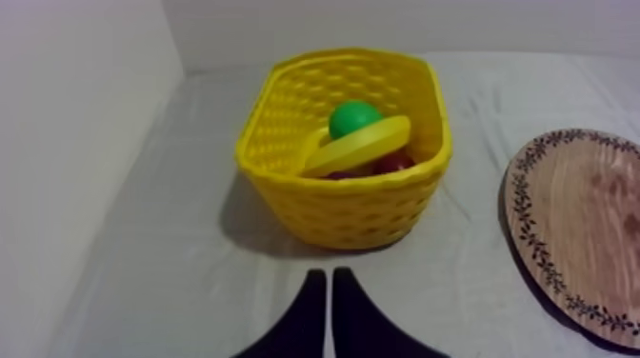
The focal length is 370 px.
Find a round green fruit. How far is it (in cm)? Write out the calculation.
Position in the image: (355, 119)
Endpoints: (329, 126), (374, 106)
Size in pixels = sqrt((374 - 329)**2 + (126 - 106)**2) = 49 px
Physical size ~ 5.8 cm
Depth = focal length * physical size / size in pixels = 370 * 5.8 / 49 = 43.8 cm
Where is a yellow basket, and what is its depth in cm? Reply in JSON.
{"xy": [351, 206], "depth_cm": 27.7}
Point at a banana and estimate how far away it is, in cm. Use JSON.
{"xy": [366, 146], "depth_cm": 36.2}
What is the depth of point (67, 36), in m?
0.360
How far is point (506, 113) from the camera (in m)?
0.459
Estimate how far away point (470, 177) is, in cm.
38.9
